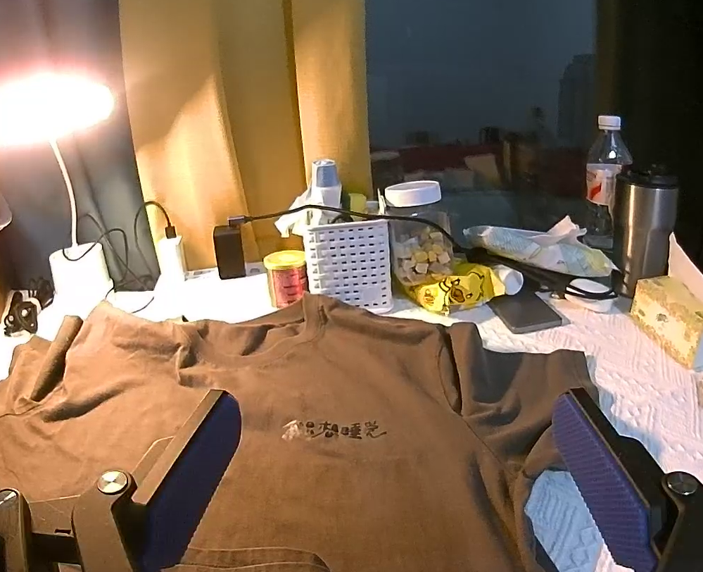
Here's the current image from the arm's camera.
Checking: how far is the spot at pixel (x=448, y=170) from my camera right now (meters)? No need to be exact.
Estimated at 0.79m.
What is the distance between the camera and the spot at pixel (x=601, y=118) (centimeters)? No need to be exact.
Close to 50cm.
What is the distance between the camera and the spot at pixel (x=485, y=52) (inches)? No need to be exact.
The spot at pixel (x=485, y=52) sits about 28in away.
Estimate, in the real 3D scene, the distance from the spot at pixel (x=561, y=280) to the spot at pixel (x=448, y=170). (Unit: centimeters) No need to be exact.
About 37cm apart.
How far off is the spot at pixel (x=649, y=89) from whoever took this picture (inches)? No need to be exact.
Roughly 28in.
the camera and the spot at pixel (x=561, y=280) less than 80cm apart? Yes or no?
Yes
